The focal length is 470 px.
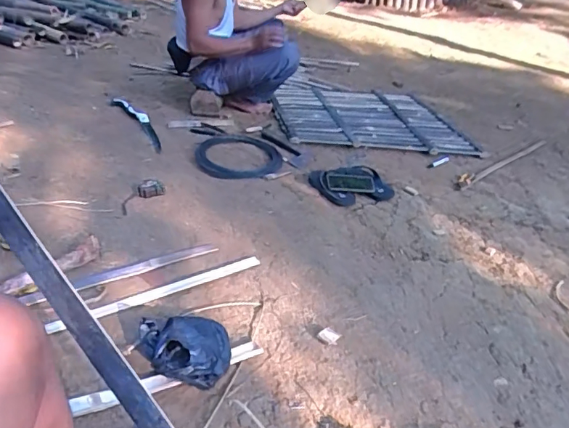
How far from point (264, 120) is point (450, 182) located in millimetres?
882

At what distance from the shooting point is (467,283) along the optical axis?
1333 mm

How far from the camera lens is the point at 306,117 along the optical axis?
2.251 meters

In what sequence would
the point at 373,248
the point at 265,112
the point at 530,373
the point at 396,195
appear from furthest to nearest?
the point at 265,112
the point at 396,195
the point at 373,248
the point at 530,373

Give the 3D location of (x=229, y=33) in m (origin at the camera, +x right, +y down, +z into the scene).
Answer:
(-0.241, -0.782, 2.047)

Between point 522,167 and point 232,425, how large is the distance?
1748 millimetres

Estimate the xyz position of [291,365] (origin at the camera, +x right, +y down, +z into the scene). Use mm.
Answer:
(13, 329, 1036)

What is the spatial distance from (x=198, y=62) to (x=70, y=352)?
4.789ft

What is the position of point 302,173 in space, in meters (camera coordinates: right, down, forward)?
(0.064, -0.154, 1.808)

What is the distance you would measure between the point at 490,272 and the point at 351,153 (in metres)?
0.768

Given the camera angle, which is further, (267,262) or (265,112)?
(265,112)

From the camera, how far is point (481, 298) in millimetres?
1283

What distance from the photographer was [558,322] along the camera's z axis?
4.097ft

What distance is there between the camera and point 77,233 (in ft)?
4.469

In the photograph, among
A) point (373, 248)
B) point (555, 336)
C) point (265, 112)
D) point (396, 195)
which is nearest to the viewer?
point (555, 336)

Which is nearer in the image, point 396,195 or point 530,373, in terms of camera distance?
point 530,373

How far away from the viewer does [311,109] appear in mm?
2369

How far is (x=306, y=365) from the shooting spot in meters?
1.041

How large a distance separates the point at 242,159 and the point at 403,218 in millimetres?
665

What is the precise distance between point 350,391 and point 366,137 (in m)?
1.366

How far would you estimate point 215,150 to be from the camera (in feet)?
6.123

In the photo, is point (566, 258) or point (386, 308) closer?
point (386, 308)

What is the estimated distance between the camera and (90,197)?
5.062ft
